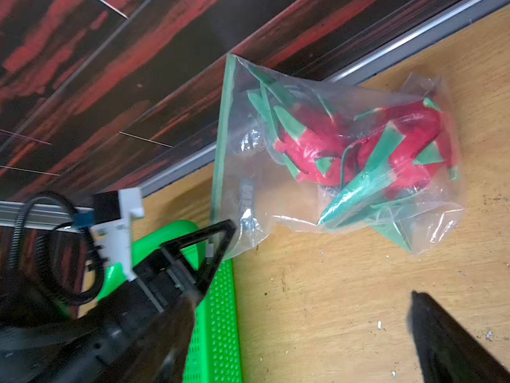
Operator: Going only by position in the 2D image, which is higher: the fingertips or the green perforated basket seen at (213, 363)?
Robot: The fingertips are higher in the 2D image.
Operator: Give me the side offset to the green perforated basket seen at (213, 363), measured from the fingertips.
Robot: Best guess: 10.4 centimetres to the left.
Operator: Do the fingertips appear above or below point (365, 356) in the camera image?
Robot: The fingertips appear above point (365, 356) in the camera image.
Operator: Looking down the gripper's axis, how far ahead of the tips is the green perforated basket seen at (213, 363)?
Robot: I'd say 13.1 centimetres.
